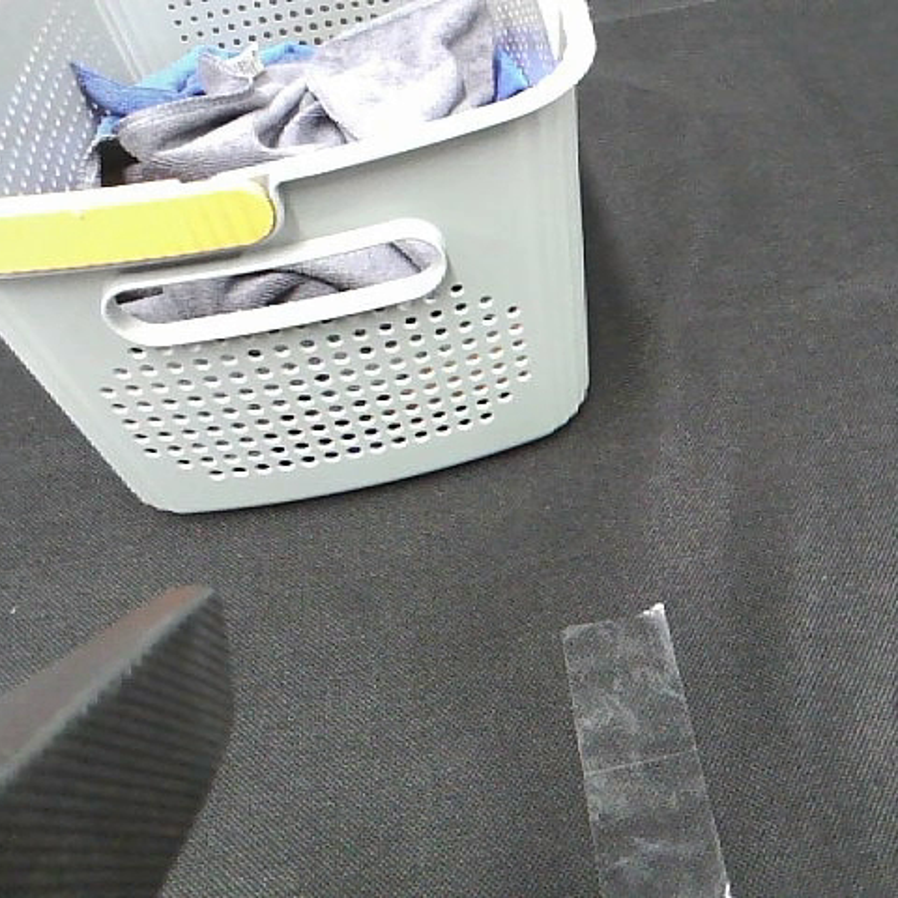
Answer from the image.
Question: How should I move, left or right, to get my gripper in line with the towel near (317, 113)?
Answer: Left

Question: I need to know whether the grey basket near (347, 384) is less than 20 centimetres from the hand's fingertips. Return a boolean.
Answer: False

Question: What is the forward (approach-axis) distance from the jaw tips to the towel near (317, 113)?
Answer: Approximately 40.0 centimetres

